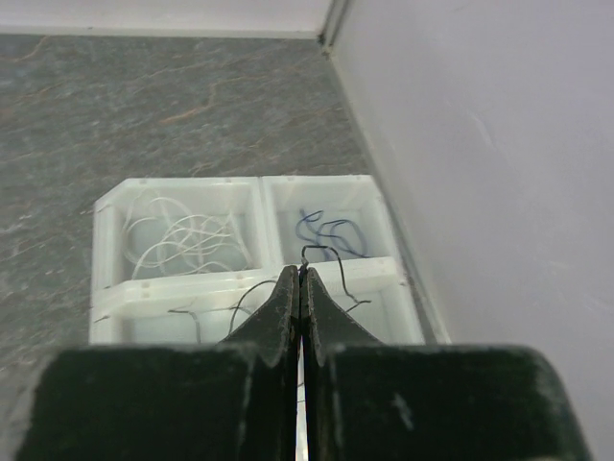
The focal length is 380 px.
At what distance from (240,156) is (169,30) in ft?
0.837

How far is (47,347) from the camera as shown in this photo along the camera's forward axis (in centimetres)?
37.5

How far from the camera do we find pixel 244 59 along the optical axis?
23.97 inches

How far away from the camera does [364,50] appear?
2.060ft

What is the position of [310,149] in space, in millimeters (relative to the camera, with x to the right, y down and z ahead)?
(8, -123, 568)

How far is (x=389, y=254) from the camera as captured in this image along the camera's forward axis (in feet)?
1.566

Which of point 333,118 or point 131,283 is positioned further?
point 333,118

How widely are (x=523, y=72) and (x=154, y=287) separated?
42.3cm

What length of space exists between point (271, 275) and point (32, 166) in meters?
0.324

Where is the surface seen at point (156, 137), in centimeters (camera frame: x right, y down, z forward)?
(-20.2, -12.6, 50.7)

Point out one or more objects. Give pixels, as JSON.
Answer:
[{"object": "thin dark cable", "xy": [340, 263]}]

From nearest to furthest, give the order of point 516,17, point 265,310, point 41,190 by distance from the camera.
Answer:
point 265,310 → point 516,17 → point 41,190

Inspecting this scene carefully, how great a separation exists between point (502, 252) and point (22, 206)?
1.831ft

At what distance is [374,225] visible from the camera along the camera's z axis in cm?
50.4

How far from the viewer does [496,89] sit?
0.410m

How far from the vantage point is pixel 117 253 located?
1.305 ft

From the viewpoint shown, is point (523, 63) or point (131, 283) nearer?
point (131, 283)

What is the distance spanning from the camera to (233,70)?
1.943 ft
